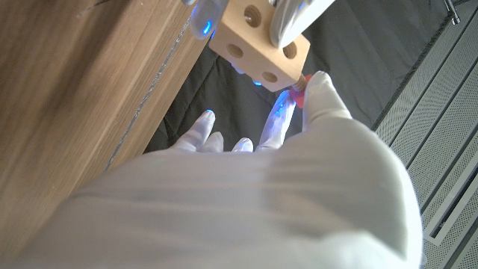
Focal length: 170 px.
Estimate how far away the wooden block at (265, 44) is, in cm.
9.0
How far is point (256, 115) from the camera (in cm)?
65.2
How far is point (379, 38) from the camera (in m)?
0.72
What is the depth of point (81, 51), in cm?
14.0
